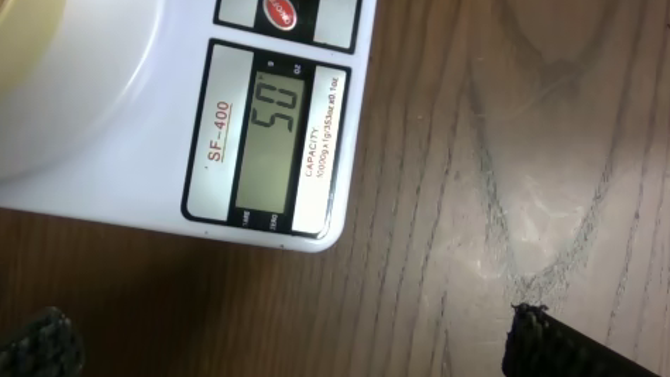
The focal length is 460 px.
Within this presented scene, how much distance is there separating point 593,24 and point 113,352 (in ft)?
0.84

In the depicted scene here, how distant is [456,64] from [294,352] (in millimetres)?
143

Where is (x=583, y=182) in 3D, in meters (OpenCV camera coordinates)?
(0.111, -0.003, 0.215)

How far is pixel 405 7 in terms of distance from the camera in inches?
8.09

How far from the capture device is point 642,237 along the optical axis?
218 mm

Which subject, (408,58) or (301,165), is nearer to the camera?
(301,165)

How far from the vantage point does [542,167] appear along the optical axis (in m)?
0.21

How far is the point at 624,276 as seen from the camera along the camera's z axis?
0.709 feet

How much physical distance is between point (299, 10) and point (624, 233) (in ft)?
0.57

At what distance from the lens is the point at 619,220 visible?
217 millimetres

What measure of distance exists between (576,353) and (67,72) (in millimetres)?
153

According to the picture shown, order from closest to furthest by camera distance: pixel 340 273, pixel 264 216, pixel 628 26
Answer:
pixel 264 216
pixel 340 273
pixel 628 26

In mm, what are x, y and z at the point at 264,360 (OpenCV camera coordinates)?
(-29, 71, 188)

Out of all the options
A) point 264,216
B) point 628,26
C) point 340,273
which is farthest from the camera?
point 628,26

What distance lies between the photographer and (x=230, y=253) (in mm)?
188

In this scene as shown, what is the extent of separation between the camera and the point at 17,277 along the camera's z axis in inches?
6.83

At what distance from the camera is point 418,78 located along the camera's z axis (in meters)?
0.20

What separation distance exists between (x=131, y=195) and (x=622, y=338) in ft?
0.71

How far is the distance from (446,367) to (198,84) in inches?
6.10

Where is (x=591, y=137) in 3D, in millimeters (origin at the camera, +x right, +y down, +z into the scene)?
(116, -23, 217)

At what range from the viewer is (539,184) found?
0.696 ft

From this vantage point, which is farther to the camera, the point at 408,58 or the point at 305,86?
the point at 408,58

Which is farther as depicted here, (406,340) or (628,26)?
(628,26)
